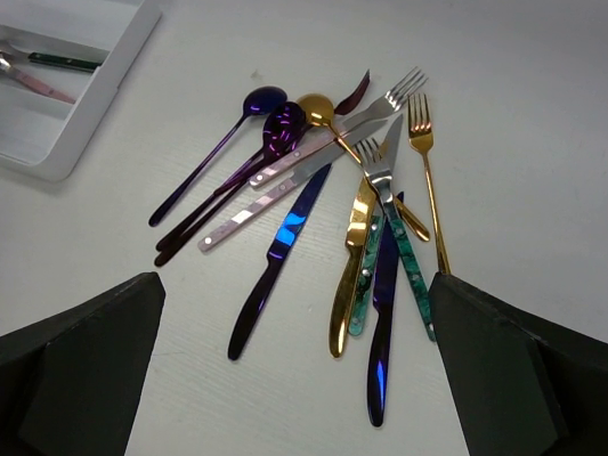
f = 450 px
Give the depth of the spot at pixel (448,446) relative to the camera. ~365 mm
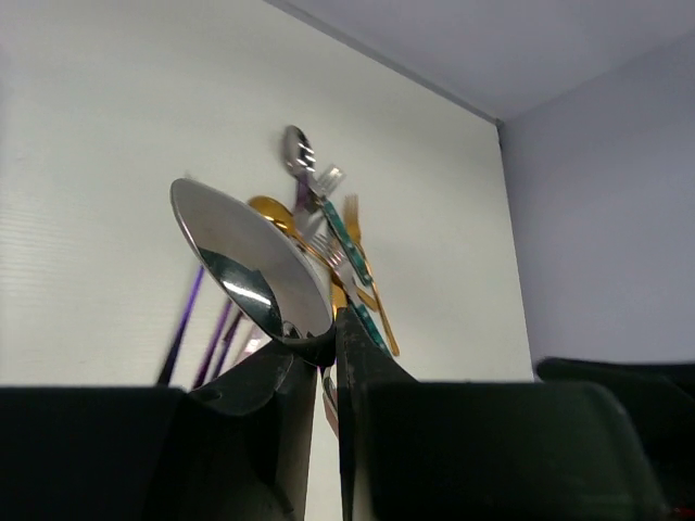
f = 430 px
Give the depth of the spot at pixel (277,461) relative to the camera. ~82 mm
